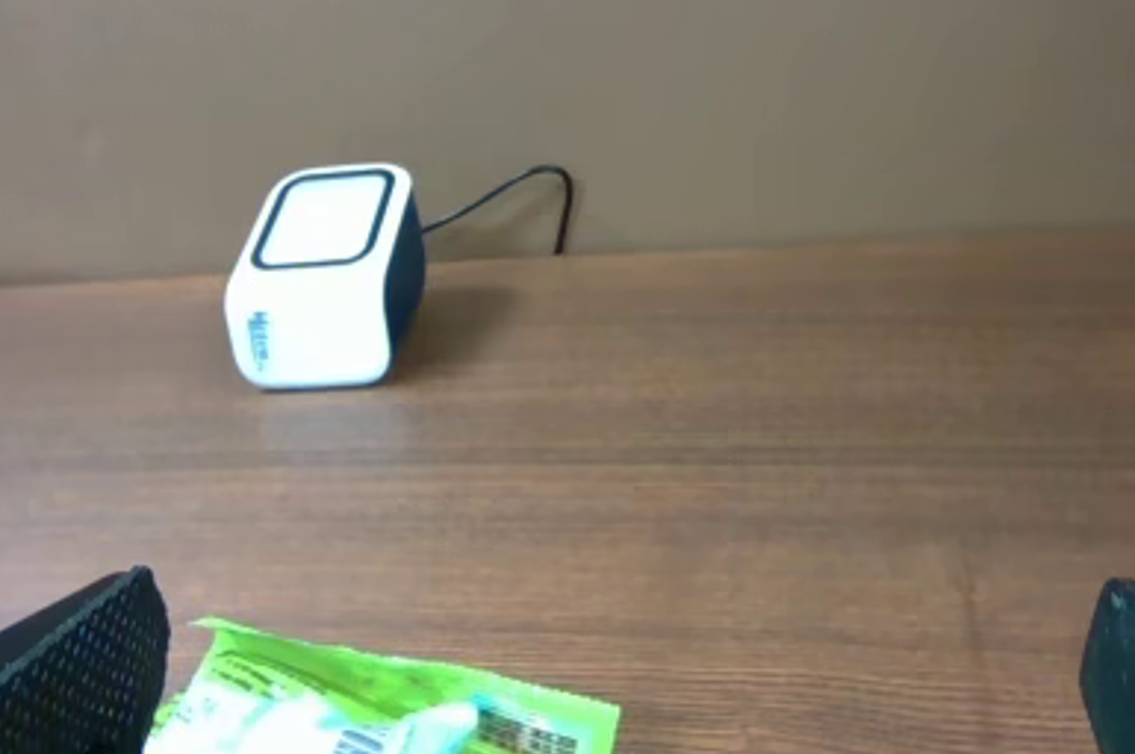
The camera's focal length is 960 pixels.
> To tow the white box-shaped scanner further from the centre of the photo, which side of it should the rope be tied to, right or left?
Left.
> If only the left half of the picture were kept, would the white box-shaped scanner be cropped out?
No.
